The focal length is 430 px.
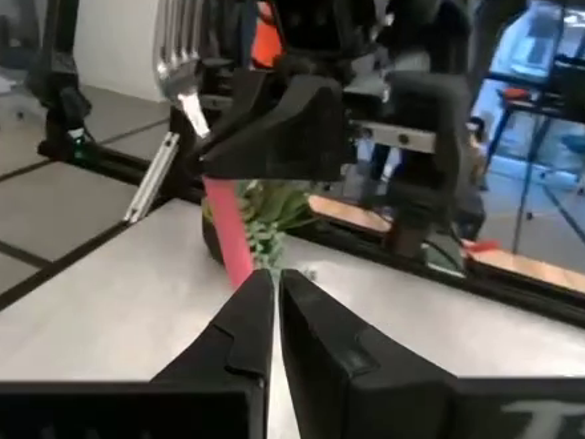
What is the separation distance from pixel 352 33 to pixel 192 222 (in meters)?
0.434

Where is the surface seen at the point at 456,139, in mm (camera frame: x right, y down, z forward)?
(78, -39, 217)

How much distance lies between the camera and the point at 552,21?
3906 millimetres

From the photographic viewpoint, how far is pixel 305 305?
0.273 ft

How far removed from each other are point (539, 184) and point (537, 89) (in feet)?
3.054

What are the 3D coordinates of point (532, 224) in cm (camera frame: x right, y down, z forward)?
(168.4, 3.3, 325.3)

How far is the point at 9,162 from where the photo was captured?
2585 mm

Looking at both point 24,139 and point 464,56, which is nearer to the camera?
point 464,56

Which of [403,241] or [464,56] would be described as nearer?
[464,56]

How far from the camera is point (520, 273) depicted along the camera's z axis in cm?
65.1

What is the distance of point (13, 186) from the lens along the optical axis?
2333 millimetres

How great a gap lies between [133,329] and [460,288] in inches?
16.93

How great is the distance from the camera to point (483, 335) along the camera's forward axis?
522 mm

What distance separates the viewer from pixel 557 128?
3973 millimetres

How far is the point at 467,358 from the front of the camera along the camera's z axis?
0.478m

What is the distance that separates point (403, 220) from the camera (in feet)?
2.014

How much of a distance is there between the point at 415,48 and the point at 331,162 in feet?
0.419

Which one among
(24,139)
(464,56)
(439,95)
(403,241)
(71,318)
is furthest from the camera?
(24,139)

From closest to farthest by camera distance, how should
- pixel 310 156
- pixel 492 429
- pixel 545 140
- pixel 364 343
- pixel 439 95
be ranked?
pixel 492 429, pixel 364 343, pixel 439 95, pixel 310 156, pixel 545 140

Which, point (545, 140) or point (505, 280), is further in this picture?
point (545, 140)

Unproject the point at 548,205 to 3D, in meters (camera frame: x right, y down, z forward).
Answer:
(2.032, -0.112, 3.689)

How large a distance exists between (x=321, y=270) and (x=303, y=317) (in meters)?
0.499

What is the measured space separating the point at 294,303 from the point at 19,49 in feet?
12.923
